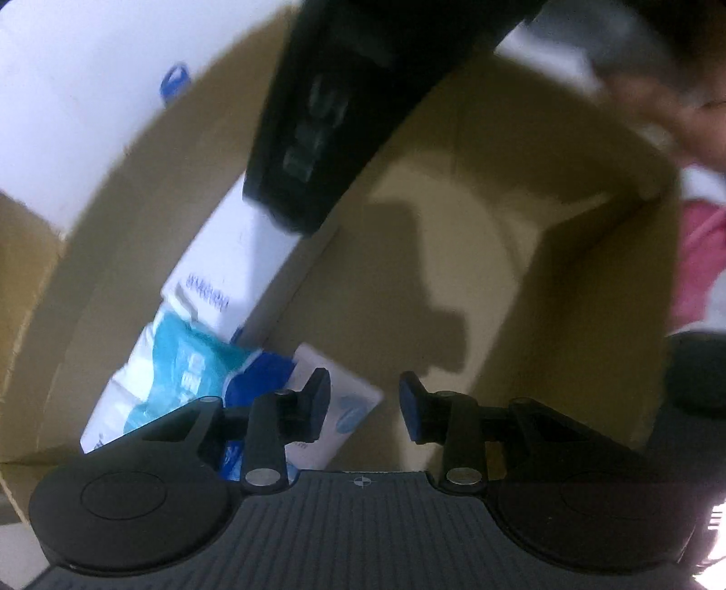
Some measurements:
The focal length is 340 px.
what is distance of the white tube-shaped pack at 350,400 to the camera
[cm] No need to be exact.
20

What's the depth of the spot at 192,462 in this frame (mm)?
64

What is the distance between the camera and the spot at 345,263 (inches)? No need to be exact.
9

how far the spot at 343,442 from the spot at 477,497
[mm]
151

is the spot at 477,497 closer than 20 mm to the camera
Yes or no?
No.

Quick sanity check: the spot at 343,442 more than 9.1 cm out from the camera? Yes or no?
Yes.

